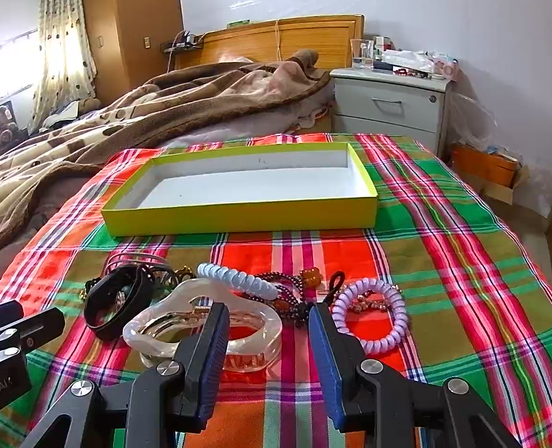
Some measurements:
<question>What's the as-the-crow-flies distance from the surface at (332, 288) to the yellow box at (241, 219)?</question>
<answer>0.108 m</answer>
<question>How distant is the plaid cloth at (459, 300) from the surface at (199, 196)?</question>
<answer>0.289 m</answer>
<question>Which of these is closer to the viewer: the plaid cloth at (459, 300) or the yellow box at (241, 219)?</question>
<answer>the plaid cloth</answer>
<question>For this image, determine the depth of the surface at (199, 196).</question>
<answer>0.335 m</answer>
<question>Give the depth of the surface at (332, 288) relative to the camera.</question>
<answer>0.200 m</answer>
<question>Would you say the surface at (409, 306) lies more than 0.09 m from where the camera is? (yes/no)</question>
<answer>yes</answer>
